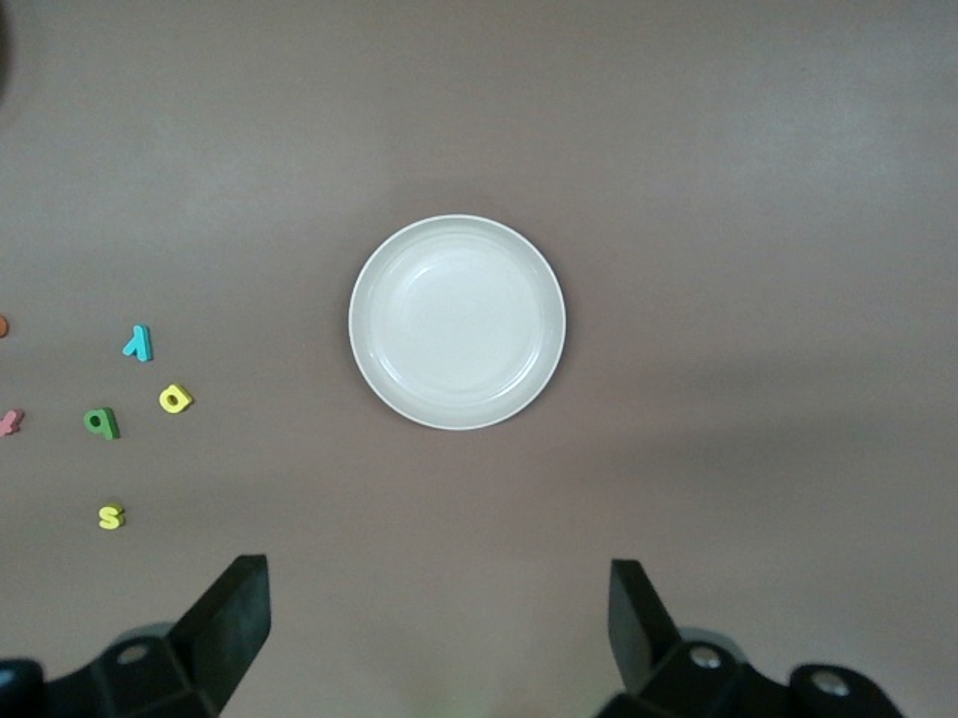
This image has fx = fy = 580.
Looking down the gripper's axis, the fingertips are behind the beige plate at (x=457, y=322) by 0.398 m.
